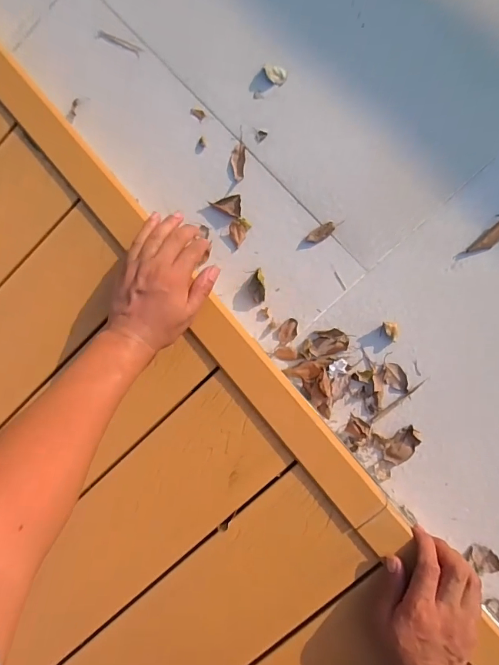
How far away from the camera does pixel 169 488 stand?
52.0 centimetres

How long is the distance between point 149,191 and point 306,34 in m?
0.282

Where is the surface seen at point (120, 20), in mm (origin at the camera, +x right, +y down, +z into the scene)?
(-181, -439, 576)

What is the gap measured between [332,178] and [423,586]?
0.472 m

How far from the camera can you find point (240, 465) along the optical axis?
1.626 feet

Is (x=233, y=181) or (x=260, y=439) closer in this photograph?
(x=260, y=439)

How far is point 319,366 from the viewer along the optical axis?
0.514m

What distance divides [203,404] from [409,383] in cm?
25.3

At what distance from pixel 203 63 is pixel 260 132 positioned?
12.7 centimetres

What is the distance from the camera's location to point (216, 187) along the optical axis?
0.549 meters

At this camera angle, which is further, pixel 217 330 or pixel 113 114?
pixel 113 114

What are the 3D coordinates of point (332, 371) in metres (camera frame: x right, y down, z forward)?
(0.102, 0.049, 0.507)

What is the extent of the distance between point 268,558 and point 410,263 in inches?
15.63

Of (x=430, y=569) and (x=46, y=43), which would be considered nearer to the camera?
(x=430, y=569)

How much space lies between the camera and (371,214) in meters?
0.510

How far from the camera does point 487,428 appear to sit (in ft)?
1.580

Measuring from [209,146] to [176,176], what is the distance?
60mm

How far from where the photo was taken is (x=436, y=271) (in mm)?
495

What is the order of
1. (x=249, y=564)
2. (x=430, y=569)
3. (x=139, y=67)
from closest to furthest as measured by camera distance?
(x=430, y=569) → (x=249, y=564) → (x=139, y=67)

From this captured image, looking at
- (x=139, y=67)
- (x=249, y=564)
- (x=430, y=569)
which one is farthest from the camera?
(x=139, y=67)

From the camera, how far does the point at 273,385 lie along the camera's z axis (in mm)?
483

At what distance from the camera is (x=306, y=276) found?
52.9cm

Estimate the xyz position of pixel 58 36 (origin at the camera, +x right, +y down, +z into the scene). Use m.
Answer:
(-0.274, -0.425, 0.587)
